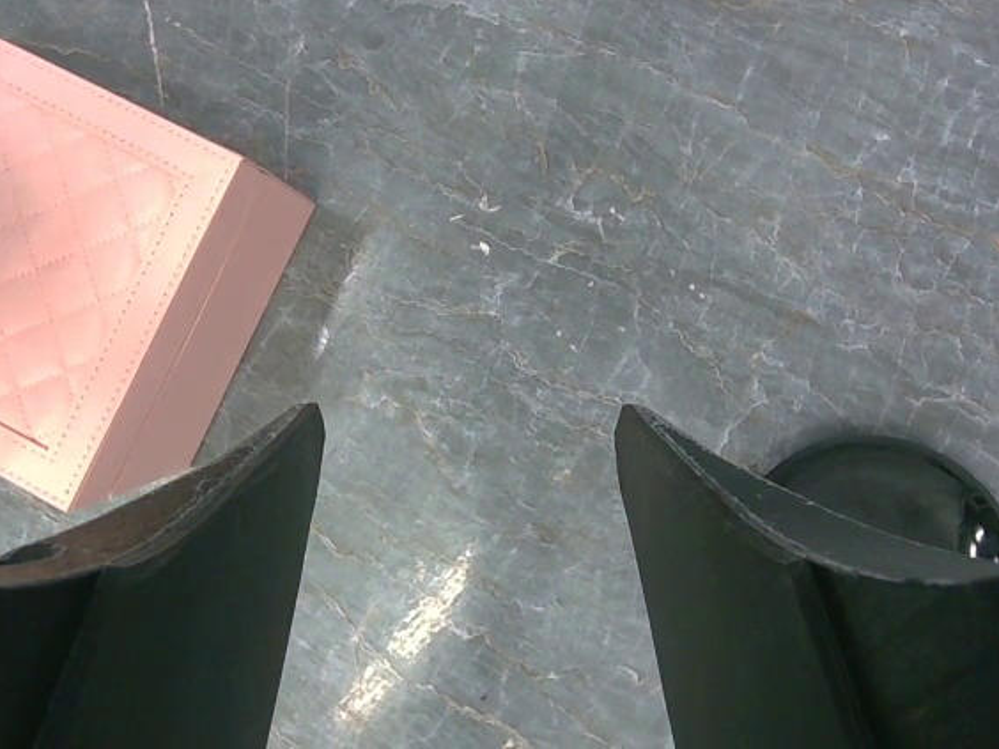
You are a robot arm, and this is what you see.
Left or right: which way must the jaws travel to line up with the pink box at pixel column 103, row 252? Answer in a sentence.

The side of the gripper that the pink box is on is the left.

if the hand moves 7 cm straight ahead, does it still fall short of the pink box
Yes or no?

Yes

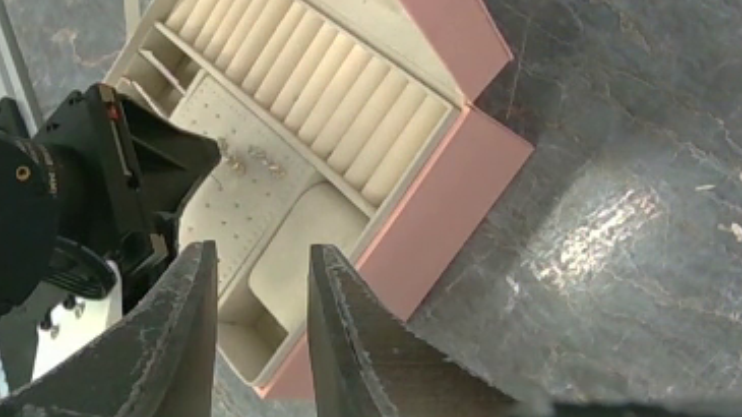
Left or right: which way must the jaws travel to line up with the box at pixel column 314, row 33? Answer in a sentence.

The side of the gripper that the box at pixel column 314, row 33 is on is the right.

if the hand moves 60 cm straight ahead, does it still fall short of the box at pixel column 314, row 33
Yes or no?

No

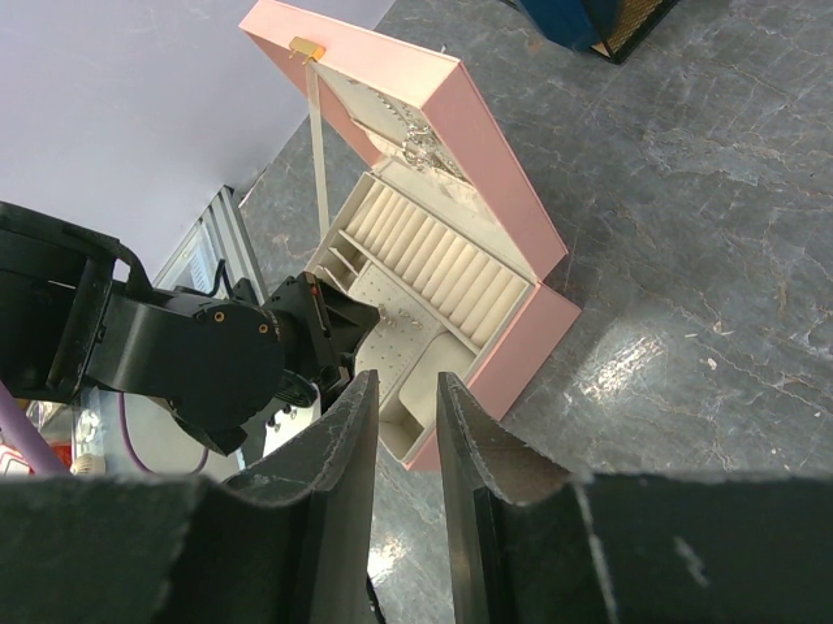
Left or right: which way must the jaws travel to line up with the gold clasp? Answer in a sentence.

The side of the gripper that the gold clasp is on is the left.

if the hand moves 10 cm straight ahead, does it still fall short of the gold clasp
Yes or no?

Yes

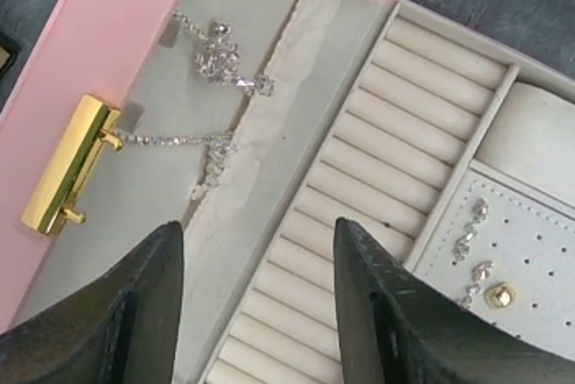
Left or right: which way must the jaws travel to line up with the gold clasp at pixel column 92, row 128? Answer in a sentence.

The side of the gripper that the gold clasp at pixel column 92, row 128 is on is the left.

